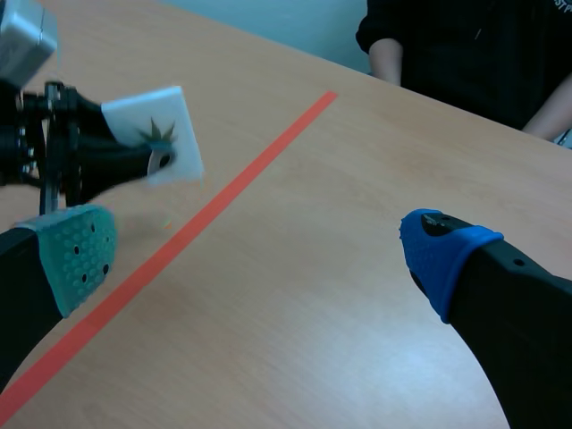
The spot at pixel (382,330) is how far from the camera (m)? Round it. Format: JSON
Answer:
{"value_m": 0.33}
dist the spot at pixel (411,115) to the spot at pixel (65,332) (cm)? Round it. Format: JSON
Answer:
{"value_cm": 54}
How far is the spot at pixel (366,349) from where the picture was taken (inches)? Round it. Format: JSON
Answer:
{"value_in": 13}
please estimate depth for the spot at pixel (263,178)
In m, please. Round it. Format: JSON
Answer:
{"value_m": 0.45}
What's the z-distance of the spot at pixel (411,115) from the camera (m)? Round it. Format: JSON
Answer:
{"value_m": 0.56}
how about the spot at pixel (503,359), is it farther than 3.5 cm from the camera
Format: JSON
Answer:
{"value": true}
